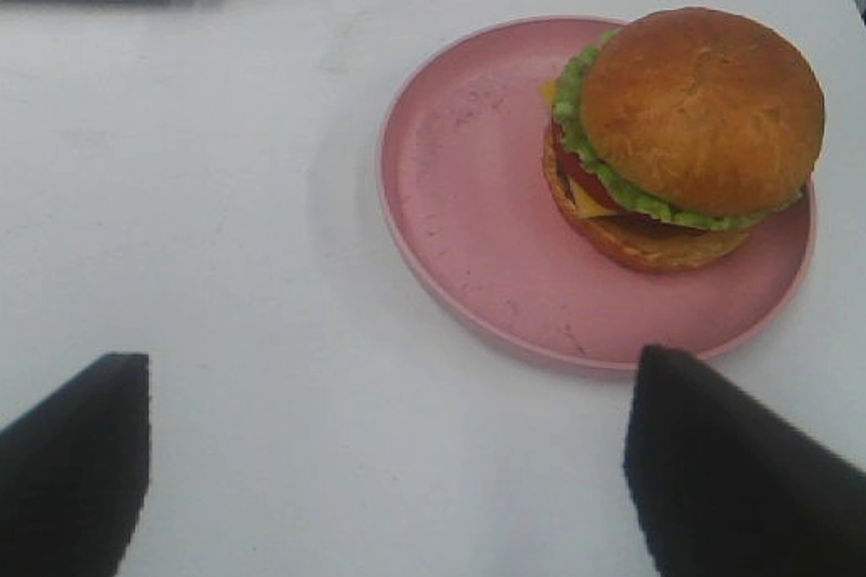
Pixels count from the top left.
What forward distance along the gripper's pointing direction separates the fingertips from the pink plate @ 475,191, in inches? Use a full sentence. For the fingertips to be even with the pink plate @ 475,191, the arm must advance 11.5 inches.
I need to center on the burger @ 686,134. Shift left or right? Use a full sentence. To grasp the burger @ 686,134, the jaws have to slide right.
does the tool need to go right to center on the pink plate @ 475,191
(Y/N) Y
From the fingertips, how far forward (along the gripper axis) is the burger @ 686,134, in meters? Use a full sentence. Projected onto the approach axis, the distance from the fingertips to the burger @ 686,134 comes to 0.217 meters.
